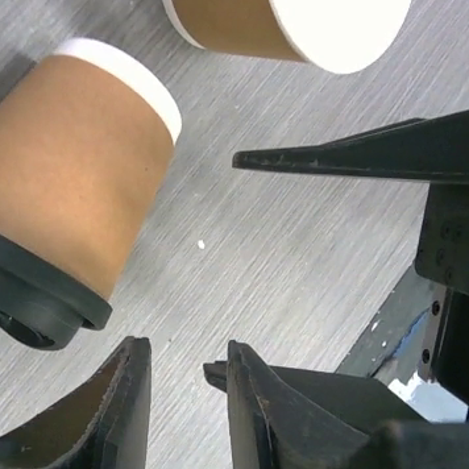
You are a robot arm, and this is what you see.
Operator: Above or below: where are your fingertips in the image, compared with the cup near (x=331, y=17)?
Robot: Below.
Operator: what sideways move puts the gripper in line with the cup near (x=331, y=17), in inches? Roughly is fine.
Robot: Right by 2 inches.
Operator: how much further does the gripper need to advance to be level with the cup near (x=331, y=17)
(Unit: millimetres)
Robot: About 124 millimetres.
